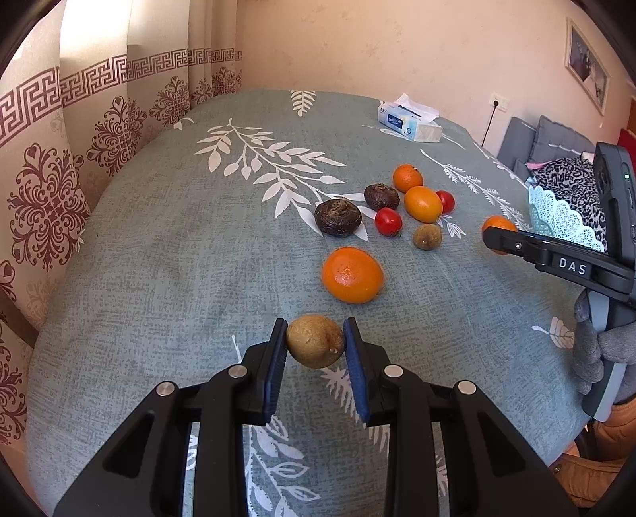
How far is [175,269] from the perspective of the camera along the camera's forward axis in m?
0.17

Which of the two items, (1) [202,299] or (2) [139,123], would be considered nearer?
(1) [202,299]

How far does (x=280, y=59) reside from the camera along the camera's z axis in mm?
861

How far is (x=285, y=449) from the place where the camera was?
10.0cm

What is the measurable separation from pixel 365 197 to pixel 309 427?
0.734 ft

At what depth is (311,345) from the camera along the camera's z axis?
0.335ft

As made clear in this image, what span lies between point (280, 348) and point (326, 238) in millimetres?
136

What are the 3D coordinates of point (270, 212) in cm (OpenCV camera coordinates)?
(-4.3, -4.8, 23.0)

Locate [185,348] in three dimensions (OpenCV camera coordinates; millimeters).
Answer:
(-82, 54, 132)

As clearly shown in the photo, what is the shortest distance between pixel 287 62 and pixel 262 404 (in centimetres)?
129.6

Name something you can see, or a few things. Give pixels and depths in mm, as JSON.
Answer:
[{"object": "small tan longan", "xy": [315, 341], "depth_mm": 103}, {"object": "grey-green tablecloth", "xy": [198, 278], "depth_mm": 168}]

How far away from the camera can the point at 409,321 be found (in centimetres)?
16.6

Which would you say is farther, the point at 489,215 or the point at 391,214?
the point at 489,215

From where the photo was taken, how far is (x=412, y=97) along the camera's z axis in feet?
3.40

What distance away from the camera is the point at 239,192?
24.9cm

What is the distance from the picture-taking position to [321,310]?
165mm

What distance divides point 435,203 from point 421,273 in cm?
8.9

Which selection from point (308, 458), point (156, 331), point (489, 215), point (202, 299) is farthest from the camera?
point (489, 215)
